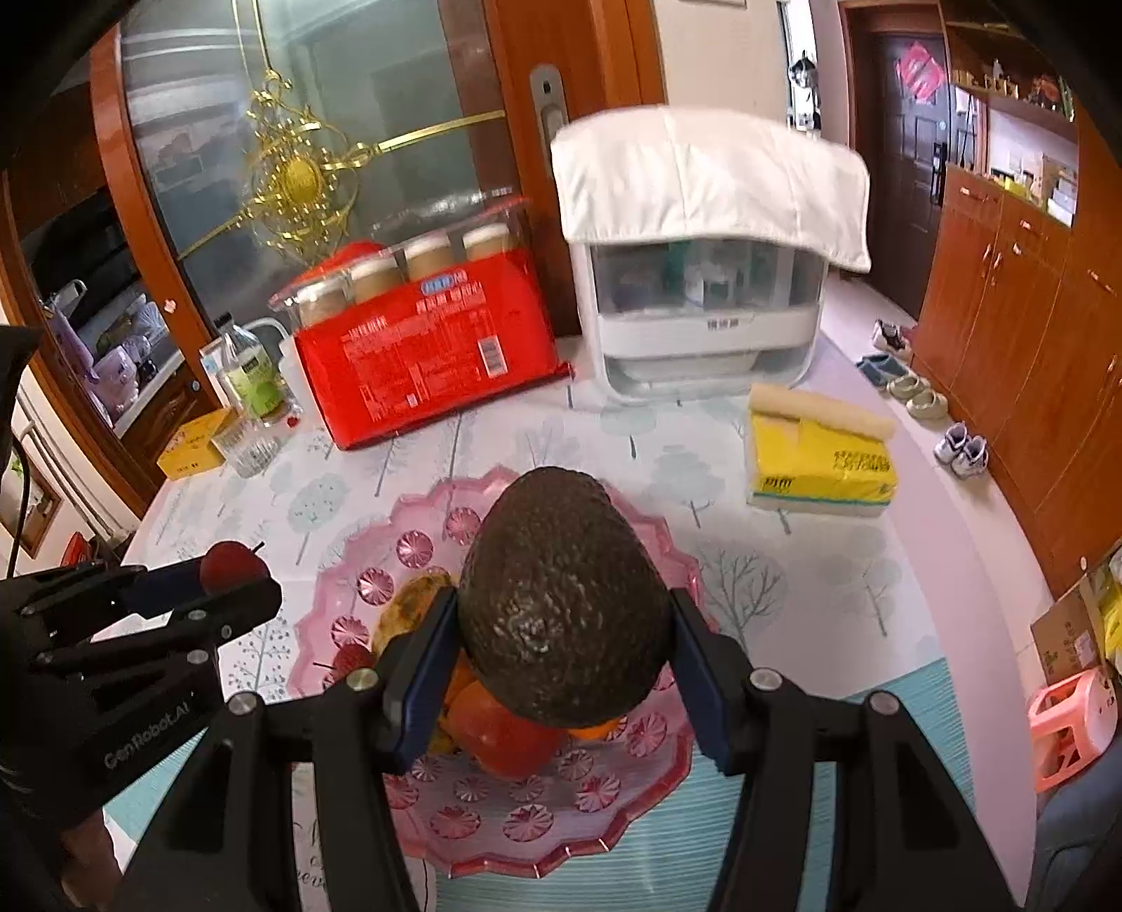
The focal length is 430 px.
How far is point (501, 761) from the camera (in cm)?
19.5
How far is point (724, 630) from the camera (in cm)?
28.0
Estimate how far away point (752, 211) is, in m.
0.266
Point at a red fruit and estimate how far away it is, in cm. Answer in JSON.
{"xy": [508, 746], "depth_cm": 19.7}
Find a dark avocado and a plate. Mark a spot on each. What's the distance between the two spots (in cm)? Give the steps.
Dark avocado: at (562, 596), depth ≈ 9.7 cm
Plate: at (461, 818), depth ≈ 18.0 cm
Difference across the image ≈ 17.0 cm
Depth difference = 18.0 - 9.7 = 8.3 cm
Total distance = sqrt(difference across the image^2 + depth difference^2) = sqrt(17.0^2 + 8.3^2) = 18.9 cm
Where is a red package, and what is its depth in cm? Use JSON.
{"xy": [434, 346], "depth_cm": 43.0}
